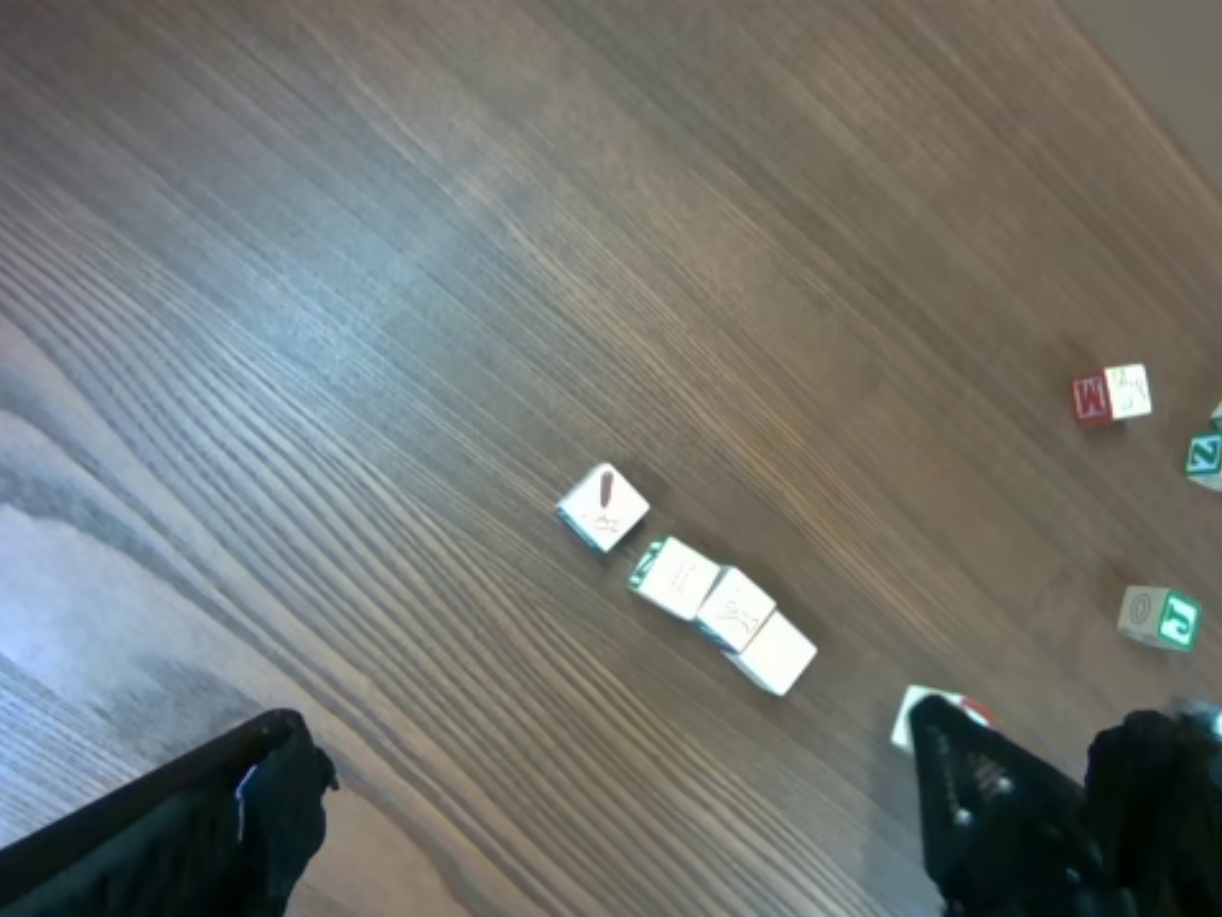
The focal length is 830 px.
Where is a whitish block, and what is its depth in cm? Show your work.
Location: (604, 508)
Edges: (576, 533), (627, 483)
Size in the image = sqrt((627 - 576)**2 + (533 - 483)**2) = 71 px
Physical size ~ 3.3 cm
Depth = focal length * physical size / size in the image = 830 * 3.3 / 71 = 38.6 cm
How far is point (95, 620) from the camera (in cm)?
34.2
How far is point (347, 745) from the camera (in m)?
0.37
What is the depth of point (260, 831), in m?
0.08
